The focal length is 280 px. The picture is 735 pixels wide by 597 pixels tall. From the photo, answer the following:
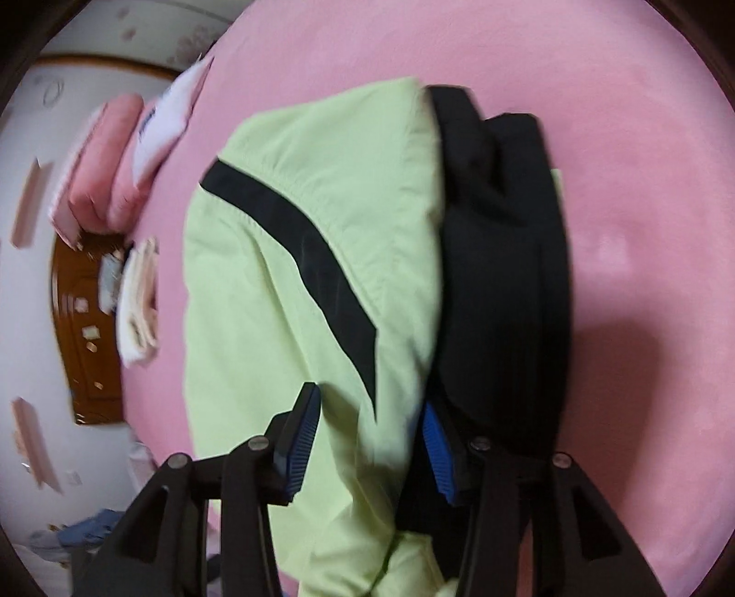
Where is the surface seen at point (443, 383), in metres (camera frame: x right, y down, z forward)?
(0.031, 0.027, 0.110)

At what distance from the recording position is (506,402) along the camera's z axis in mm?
101

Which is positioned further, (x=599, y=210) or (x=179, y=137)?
(x=179, y=137)

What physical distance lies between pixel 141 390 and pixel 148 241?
489 mm

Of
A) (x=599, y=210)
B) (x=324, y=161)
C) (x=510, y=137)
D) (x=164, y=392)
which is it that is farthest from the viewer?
(x=164, y=392)

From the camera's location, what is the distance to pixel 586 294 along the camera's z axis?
0.303 ft

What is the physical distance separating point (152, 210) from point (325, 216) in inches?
36.54

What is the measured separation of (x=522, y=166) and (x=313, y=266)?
115 millimetres

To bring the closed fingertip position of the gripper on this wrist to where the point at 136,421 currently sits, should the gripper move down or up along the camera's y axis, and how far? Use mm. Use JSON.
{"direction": "down", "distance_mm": 398}

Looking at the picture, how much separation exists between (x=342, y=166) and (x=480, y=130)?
0.072 metres

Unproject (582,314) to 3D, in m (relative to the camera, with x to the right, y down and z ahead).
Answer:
(0.090, -0.001, 0.094)

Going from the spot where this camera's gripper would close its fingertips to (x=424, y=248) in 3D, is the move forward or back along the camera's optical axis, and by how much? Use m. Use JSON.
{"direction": "back", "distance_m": 0.022}

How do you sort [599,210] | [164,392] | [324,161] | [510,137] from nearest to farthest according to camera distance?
1. [599,210]
2. [510,137]
3. [324,161]
4. [164,392]

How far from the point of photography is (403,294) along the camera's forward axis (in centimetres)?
10.9

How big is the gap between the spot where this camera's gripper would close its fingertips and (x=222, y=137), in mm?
440

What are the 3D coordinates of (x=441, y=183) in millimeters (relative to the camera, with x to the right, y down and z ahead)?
(31, -57, 108)

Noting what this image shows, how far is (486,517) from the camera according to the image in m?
0.045

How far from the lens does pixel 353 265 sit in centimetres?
12.2

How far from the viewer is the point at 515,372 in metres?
0.100

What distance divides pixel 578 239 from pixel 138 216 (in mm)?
1459

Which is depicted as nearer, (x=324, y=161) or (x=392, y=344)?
(x=392, y=344)

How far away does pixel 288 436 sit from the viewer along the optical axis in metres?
0.080

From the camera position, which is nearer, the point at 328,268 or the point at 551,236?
the point at 551,236

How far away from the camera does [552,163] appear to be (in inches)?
3.79

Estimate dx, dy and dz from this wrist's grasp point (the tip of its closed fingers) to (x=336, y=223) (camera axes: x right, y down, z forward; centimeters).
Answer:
(-1.7, -8.1, 0.1)

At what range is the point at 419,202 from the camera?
0.108m

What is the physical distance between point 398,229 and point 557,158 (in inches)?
3.42
